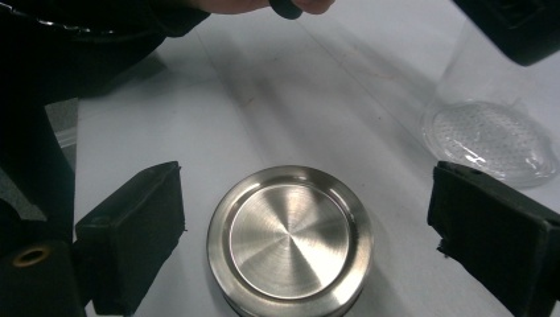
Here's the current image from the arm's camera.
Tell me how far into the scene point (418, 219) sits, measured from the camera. 14.5 centimeters
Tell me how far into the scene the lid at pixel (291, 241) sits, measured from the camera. 12.3 centimeters
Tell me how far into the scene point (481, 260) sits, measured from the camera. 7.4 centimeters
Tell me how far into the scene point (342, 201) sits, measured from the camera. 13.3 centimeters
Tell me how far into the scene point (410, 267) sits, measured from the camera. 13.1 centimeters
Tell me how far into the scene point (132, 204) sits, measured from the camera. 6.9 centimeters
